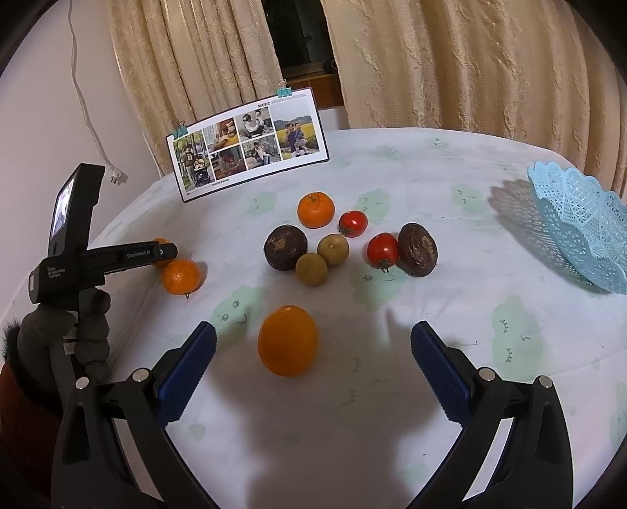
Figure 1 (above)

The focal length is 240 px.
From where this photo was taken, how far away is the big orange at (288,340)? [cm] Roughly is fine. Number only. 13
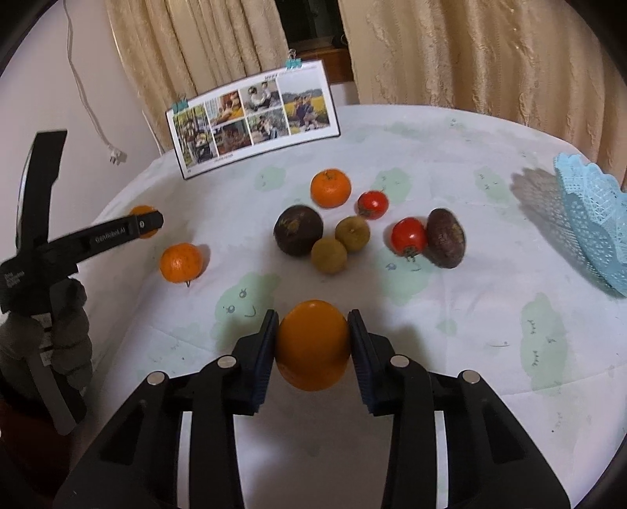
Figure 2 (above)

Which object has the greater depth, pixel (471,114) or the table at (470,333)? pixel (471,114)
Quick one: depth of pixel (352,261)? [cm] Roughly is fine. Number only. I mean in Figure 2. 18
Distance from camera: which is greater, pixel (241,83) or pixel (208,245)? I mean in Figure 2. pixel (241,83)
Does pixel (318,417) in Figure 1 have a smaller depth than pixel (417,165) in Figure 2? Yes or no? Yes.
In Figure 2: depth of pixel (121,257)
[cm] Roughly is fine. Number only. 26
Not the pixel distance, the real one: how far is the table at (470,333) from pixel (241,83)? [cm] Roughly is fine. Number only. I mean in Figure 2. 44
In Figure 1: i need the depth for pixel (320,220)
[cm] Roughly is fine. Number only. 24
